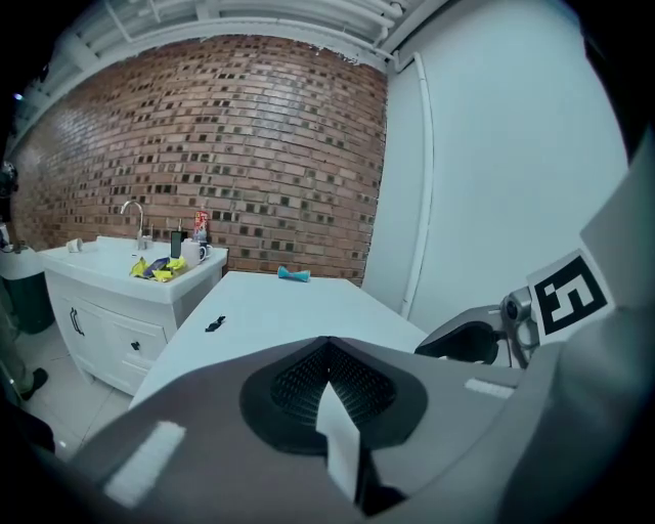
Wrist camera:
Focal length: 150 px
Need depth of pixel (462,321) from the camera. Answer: around 13.5 centimeters
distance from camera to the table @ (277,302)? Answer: around 43.9 centimeters
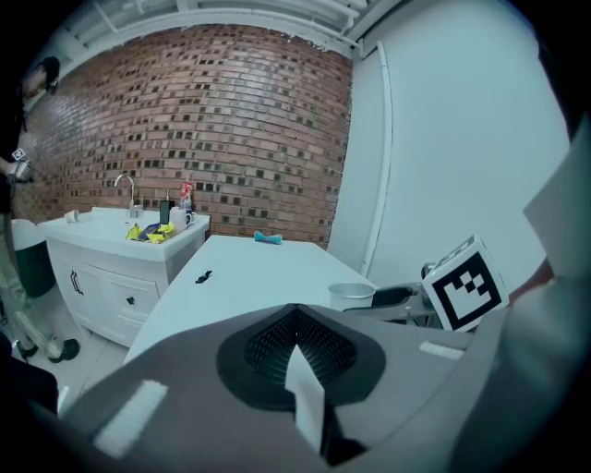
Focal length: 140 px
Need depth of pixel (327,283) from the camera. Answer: around 40.5 centimeters
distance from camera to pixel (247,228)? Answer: around 84.6 centimeters
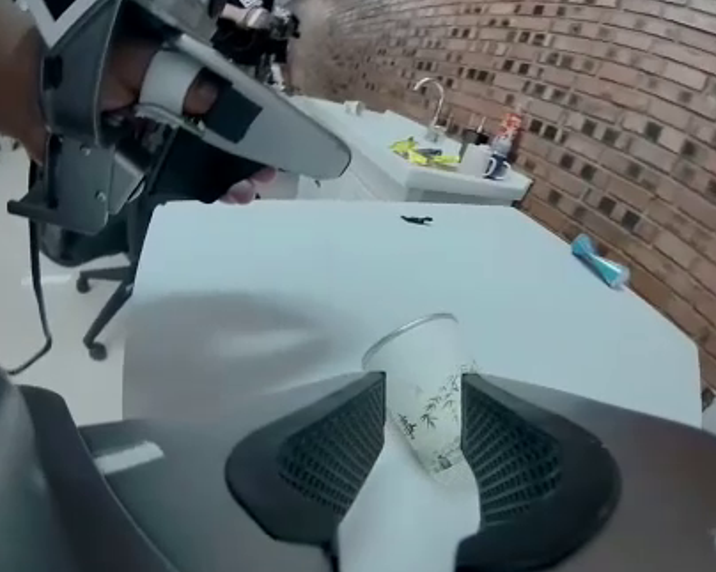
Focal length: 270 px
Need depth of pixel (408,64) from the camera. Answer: around 112.0 centimeters
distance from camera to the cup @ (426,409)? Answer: around 13.7 centimeters
